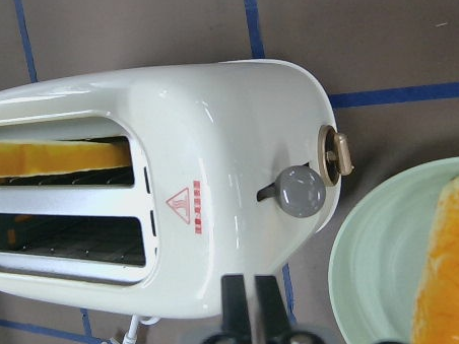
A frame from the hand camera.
**20 mm forward along the gripper axis — would that still leave it short of the toaster at (191,185)? True or false?**
true

**Is the target, the toaster at (191,185), left or right of where the fingers are?**
left

**In the gripper's frame of reference, is the toaster at (191,185) up or down from the jaws' axis, and how much?**
up by 31 mm

